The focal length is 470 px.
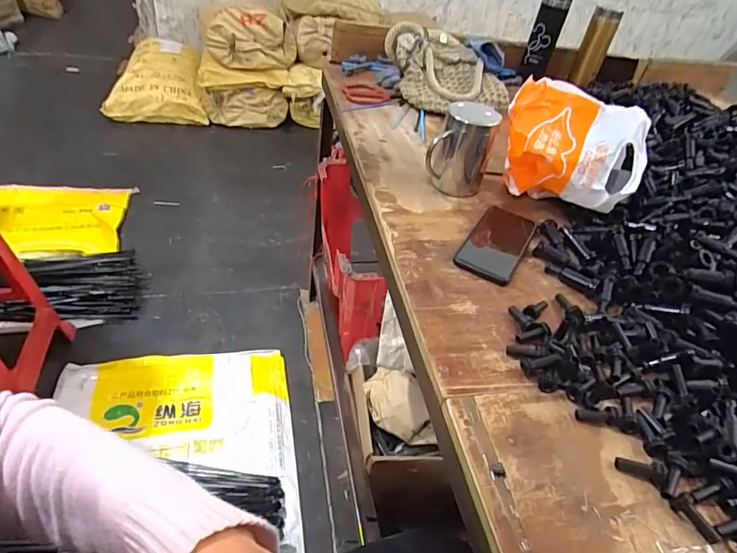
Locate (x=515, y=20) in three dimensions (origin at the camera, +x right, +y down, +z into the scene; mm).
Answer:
(793, -1386, 2527)

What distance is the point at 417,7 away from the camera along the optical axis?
2.345 meters

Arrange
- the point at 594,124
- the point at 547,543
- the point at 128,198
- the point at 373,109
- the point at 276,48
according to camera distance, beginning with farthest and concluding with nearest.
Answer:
1. the point at 276,48
2. the point at 128,198
3. the point at 373,109
4. the point at 594,124
5. the point at 547,543

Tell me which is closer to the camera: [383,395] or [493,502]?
[493,502]

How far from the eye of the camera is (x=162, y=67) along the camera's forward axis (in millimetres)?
2147

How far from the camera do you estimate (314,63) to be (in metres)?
2.103

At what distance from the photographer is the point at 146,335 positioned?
4.347 feet

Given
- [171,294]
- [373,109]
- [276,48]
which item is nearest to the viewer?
[373,109]

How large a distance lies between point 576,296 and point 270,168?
5.472 feet

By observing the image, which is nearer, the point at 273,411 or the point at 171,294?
the point at 273,411

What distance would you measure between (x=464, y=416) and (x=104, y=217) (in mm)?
1573

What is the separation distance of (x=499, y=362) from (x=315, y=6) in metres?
1.989

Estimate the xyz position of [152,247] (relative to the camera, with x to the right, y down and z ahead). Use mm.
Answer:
(-736, -100, 1591)

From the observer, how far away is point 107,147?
6.254 ft

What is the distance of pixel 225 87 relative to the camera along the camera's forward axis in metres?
2.113

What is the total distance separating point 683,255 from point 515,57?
0.706 meters

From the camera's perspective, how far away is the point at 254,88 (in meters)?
2.131

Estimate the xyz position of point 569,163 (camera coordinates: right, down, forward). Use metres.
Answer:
(0.271, -0.153, 0.631)

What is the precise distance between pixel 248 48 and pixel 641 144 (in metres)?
1.836

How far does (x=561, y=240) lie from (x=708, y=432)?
0.293m

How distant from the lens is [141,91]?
206.4 cm

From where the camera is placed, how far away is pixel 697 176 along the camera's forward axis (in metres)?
0.737

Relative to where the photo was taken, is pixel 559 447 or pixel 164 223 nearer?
pixel 559 447
